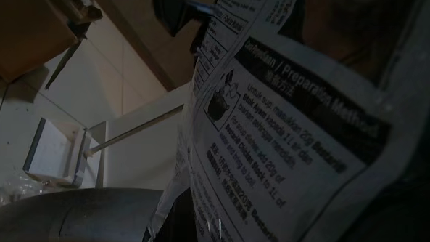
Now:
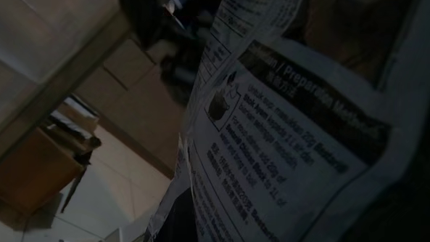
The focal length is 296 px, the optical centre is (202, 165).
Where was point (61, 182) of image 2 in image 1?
[50, 51]
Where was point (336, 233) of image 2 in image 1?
on the gripper
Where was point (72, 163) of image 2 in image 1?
[65, 31]
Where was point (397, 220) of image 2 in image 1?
on the gripper
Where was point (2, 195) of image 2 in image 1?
out of view
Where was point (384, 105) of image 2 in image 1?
on the gripper
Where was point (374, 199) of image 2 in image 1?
on the gripper
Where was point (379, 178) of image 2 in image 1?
on the gripper
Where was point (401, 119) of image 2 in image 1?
on the gripper
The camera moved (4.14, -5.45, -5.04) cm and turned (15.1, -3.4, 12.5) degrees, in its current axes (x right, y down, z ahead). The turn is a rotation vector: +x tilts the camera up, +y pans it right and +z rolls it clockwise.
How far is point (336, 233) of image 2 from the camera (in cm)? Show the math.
In image 1: it moves with the camera, so can't triangulate
Depth: about 6.7 cm
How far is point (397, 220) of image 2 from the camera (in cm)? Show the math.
In image 1: it moves with the camera, so can't triangulate
Depth: about 5.9 cm
